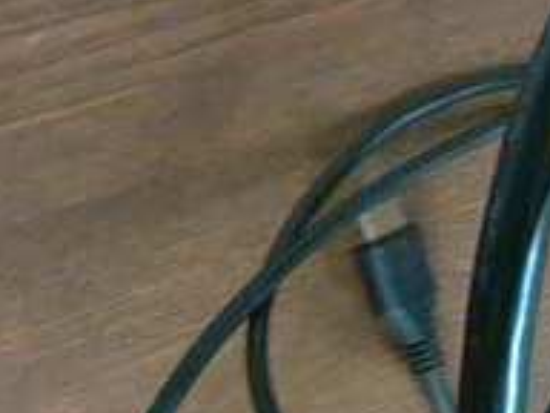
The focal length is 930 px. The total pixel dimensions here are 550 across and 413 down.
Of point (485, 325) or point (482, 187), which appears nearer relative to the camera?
point (485, 325)

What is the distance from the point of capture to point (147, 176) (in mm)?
284

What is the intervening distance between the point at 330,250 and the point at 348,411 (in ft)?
0.158

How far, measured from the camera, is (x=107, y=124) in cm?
28.6

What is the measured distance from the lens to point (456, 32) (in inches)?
11.02

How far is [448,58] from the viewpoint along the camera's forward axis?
0.918 ft

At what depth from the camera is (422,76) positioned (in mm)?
280

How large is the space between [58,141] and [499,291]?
224 mm

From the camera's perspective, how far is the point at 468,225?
0.277 meters

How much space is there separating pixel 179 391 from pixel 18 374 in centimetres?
4.9

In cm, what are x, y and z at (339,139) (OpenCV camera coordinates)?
(2.0, -2.0, 28.1)

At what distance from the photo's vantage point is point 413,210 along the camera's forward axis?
0.913ft

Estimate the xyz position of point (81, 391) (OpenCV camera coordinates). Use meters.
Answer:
(-0.054, 0.054, 0.283)

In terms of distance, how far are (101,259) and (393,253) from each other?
0.083 meters

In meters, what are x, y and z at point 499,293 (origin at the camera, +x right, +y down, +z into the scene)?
(0.019, 0.007, 0.078)

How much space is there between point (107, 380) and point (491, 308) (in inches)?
8.61

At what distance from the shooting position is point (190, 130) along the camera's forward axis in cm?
28.4

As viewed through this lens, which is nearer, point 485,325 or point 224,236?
point 485,325

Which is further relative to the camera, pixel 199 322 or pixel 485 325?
pixel 199 322

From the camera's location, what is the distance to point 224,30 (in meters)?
0.285

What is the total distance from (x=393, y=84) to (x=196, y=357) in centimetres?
9.7
